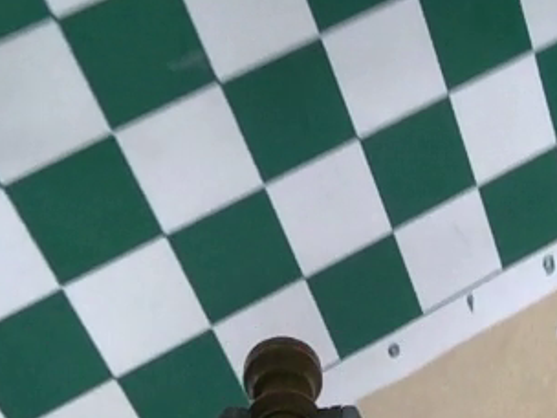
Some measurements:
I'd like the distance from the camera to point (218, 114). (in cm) It's about 26.1 cm away.
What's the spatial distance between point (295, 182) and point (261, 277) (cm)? 3.5 cm
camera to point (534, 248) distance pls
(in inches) Point (534, 248) sits about 12.1 in away.
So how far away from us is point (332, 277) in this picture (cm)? Approximately 28.5 cm.
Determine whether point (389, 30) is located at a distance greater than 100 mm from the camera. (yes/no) Yes
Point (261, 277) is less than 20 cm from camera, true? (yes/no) No
